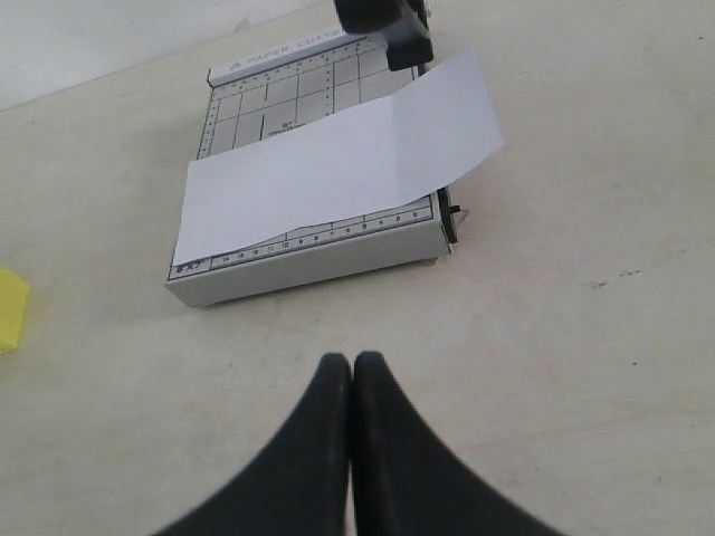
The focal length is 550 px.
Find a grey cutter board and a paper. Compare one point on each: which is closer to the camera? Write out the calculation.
Grey cutter board: at (261, 105), depth ≈ 43.2 cm
Paper: at (385, 151), depth ≈ 35.1 cm
Comparison: 35.1 < 43.2
Closer to the camera: paper
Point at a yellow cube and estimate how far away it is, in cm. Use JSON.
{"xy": [20, 293], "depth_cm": 43.8}
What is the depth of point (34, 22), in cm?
60.7
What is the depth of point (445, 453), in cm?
7.9
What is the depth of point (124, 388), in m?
0.357
